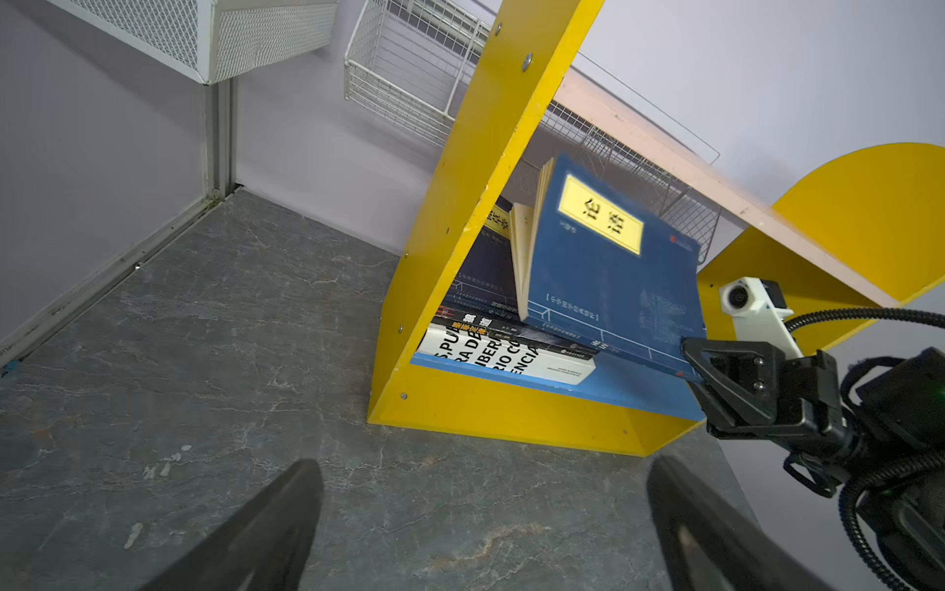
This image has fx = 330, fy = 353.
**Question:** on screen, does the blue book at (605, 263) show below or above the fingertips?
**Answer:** above

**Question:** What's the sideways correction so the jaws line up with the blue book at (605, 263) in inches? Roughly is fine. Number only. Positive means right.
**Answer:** 4

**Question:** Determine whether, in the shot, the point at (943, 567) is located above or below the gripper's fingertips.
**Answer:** below

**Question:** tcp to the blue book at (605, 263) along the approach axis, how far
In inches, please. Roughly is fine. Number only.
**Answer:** 7

